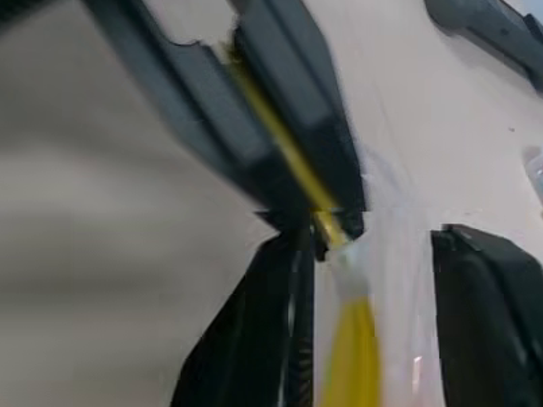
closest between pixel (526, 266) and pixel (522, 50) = Pixel (526, 266).
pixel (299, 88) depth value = 10 centimetres.
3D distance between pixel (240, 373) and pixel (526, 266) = 4 centimetres.
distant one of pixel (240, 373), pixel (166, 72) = Pixel (166, 72).
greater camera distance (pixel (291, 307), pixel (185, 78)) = Pixel (185, 78).
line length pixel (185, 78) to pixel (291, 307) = 5 centimetres.
